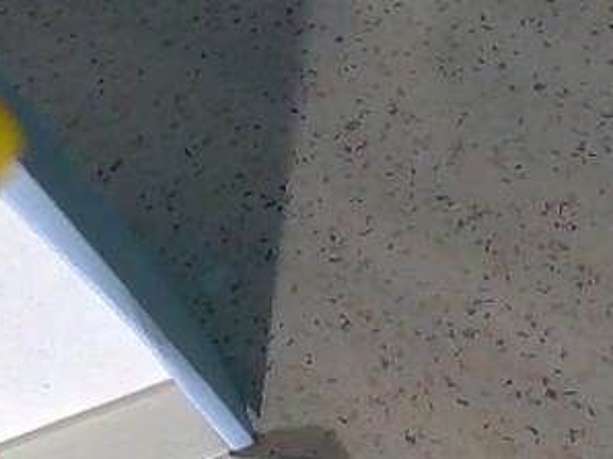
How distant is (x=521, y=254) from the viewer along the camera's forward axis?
240 millimetres

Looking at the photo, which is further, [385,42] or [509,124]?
[385,42]

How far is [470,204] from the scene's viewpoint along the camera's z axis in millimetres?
252

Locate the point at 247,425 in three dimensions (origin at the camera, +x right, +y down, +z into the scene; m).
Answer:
(-0.017, 0.057, 0.230)

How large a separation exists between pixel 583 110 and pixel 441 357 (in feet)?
0.312

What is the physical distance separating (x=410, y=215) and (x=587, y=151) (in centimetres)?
5.9

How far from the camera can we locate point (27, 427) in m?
0.245

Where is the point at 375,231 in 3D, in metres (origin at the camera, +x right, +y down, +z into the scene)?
(0.022, 0.001, 0.255)

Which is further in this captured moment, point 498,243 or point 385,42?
point 385,42

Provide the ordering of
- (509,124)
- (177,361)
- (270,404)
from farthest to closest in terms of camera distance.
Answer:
(509,124), (270,404), (177,361)

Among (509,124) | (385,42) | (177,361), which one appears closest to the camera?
(177,361)

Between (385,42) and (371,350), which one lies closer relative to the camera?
(371,350)

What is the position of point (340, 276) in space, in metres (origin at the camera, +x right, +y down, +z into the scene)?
(0.011, 0.015, 0.250)

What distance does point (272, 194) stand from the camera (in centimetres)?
27.2

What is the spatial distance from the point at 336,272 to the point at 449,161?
0.171 ft

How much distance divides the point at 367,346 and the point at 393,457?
35 millimetres

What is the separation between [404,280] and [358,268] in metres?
0.015

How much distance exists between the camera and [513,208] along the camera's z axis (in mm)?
248

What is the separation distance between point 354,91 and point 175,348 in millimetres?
136

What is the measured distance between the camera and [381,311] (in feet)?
0.792

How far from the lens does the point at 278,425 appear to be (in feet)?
0.757

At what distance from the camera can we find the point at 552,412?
21.4cm

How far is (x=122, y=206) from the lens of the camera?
0.931 feet
